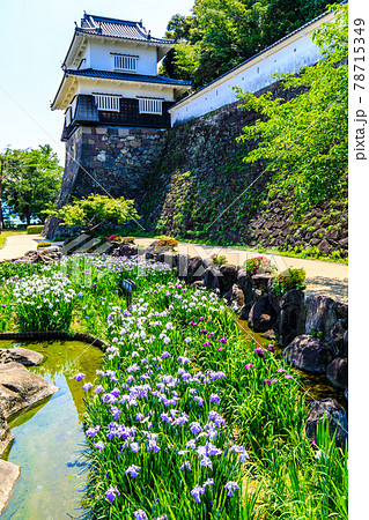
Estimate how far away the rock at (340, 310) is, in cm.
462.3
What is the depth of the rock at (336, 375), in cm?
416.8
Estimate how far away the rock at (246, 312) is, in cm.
692.6
